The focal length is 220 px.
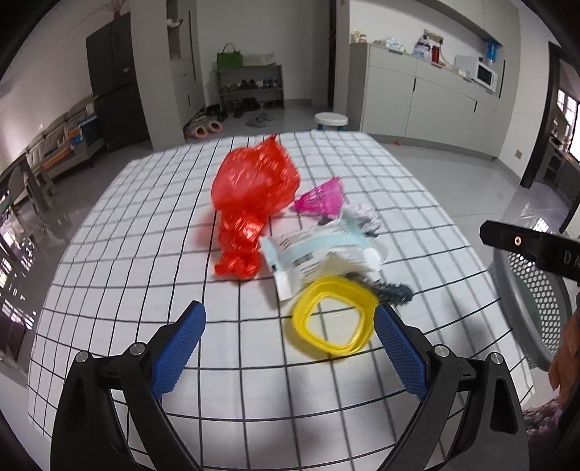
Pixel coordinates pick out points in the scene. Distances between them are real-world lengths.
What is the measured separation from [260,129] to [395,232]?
6.255 ft

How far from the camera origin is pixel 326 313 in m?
0.203

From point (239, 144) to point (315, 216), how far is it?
0.315m

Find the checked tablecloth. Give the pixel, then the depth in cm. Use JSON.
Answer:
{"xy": [145, 254], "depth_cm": 25.4}

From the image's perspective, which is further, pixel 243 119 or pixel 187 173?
pixel 243 119

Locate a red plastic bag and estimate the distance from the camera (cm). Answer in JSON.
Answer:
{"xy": [254, 196], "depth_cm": 21.5}

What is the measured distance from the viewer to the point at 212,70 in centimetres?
205.7

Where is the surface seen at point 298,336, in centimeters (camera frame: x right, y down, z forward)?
(0.7, 8.4, 18.7)

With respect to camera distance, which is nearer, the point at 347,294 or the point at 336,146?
the point at 347,294

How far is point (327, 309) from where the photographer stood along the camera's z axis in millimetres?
205

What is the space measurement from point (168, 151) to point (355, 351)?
0.603 meters

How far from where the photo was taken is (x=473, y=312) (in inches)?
7.22

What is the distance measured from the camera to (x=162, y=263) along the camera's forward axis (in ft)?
0.799

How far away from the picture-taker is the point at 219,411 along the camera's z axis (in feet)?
0.448

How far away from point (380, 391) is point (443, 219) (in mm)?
275

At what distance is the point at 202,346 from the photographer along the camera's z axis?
0.177 meters

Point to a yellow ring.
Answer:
(334,322)

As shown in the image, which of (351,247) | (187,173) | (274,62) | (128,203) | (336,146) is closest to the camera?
(351,247)

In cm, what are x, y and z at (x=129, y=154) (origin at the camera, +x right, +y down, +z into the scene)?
(-179.5, -98.8, 185.4)

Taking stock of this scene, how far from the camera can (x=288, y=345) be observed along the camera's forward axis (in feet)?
0.592
